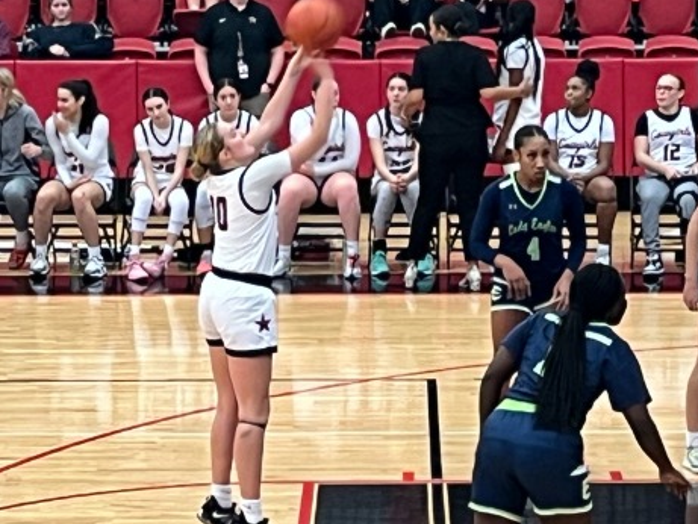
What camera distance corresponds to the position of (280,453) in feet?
32.7

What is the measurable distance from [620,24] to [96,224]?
5.89 metres

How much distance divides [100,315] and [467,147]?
9.69 ft

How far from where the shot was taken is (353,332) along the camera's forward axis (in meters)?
13.1

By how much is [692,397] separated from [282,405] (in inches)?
107

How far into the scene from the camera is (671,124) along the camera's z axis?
49.6 ft

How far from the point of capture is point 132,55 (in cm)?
1762

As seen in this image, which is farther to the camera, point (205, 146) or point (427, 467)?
point (427, 467)

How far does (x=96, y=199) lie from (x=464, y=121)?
119 inches

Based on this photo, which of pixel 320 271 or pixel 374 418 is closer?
pixel 374 418

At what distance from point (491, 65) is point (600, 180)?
142 cm

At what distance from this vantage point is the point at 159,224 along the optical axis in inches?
633

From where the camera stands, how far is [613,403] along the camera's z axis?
637 centimetres

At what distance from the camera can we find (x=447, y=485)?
9.21 metres

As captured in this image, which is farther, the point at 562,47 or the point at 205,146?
the point at 562,47

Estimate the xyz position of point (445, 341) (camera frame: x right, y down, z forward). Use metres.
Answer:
(0.65, 0.53, 12.81)

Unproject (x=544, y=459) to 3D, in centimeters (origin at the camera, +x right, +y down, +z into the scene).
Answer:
(63, 64, 620)

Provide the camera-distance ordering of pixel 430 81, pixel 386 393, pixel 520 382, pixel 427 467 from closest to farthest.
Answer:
pixel 520 382 → pixel 427 467 → pixel 386 393 → pixel 430 81

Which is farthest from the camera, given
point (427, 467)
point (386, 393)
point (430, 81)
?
point (430, 81)

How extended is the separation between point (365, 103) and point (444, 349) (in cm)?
475

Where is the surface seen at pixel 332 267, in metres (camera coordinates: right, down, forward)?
(-0.14, 0.04, 15.97)

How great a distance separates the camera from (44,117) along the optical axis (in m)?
16.9

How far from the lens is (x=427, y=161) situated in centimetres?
1424
